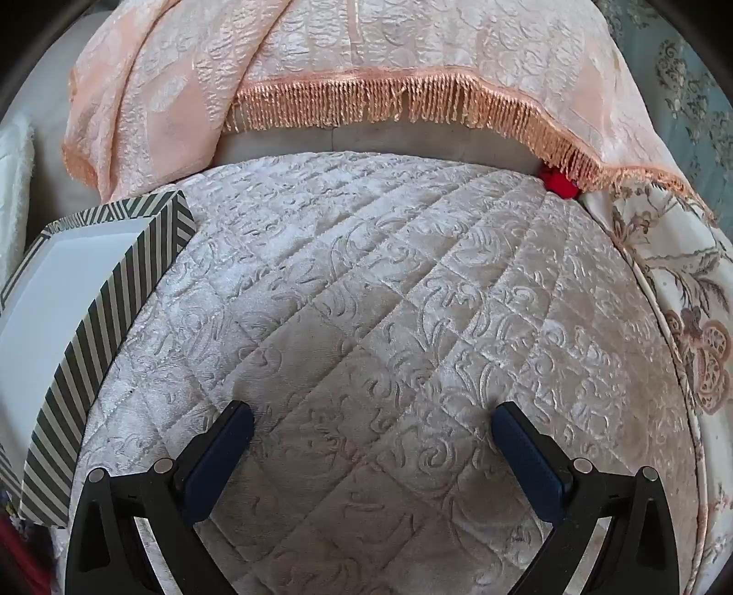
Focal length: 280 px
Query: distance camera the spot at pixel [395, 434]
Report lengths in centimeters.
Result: 10.3 cm
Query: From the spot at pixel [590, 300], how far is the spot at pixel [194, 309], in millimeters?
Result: 247 mm
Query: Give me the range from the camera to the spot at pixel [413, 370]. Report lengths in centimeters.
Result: 11.9 cm
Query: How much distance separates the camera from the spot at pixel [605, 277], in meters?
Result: 0.169 m
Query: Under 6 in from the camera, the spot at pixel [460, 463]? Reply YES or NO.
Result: YES
